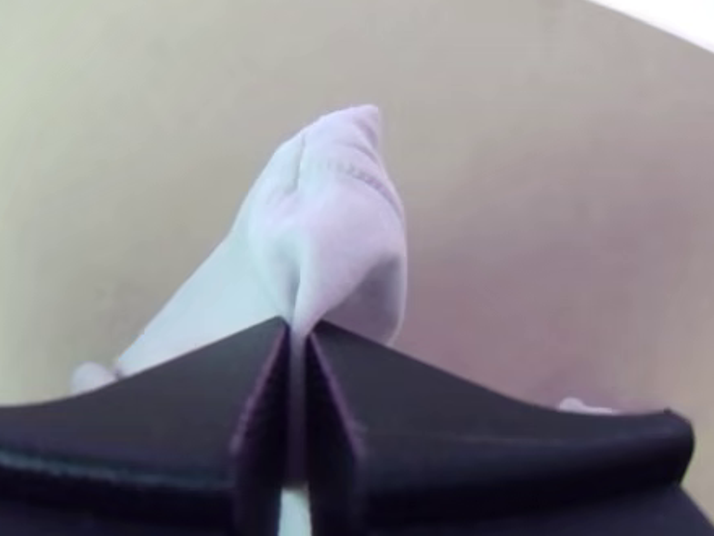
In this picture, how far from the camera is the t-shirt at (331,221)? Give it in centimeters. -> 10.9
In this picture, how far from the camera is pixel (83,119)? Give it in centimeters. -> 34.7
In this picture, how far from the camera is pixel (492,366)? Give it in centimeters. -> 29.3
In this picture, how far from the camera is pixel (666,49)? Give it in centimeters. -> 32.9
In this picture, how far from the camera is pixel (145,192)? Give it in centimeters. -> 33.0
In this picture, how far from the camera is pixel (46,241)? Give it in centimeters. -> 32.7
